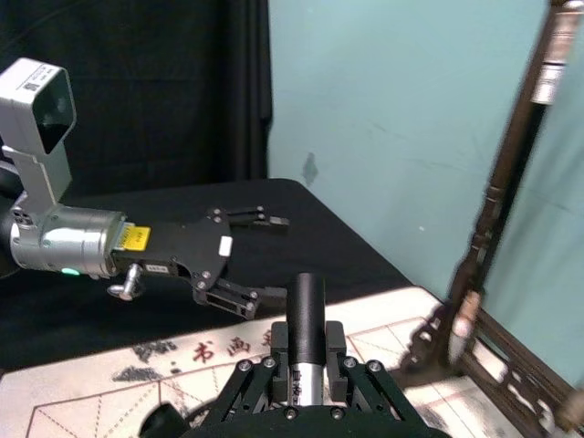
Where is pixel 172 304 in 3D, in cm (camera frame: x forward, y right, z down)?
(44.6, -14.7, 10.6)

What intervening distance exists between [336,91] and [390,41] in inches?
6.30

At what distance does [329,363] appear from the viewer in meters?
0.15

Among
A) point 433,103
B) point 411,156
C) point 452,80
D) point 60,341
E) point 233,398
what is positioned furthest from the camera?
point 411,156

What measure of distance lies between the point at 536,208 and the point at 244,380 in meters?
0.33

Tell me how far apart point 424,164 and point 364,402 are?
1.303ft

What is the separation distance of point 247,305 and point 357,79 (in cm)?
44.0

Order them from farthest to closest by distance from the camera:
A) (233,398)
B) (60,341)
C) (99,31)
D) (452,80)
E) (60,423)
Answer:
1. (99,31)
2. (452,80)
3. (60,341)
4. (60,423)
5. (233,398)

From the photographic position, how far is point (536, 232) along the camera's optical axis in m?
0.34

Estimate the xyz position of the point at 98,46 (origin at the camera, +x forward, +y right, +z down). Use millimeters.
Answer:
(791, -426, -385)

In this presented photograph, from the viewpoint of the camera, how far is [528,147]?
0.22 metres

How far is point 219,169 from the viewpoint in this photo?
1.05m

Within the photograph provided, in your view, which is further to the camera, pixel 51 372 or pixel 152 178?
pixel 152 178

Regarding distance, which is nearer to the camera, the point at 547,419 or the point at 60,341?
the point at 547,419

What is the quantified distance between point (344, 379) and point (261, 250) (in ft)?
1.40

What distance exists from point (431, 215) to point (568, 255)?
16.9cm

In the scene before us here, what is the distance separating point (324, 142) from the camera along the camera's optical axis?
712 mm

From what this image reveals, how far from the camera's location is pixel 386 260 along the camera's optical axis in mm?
555

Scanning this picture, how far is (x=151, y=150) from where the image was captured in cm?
93.8

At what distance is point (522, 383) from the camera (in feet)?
0.85

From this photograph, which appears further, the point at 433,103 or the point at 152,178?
the point at 152,178

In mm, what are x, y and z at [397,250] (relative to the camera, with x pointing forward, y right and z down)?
(543, 162, 47)

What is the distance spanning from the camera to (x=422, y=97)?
1.507 ft
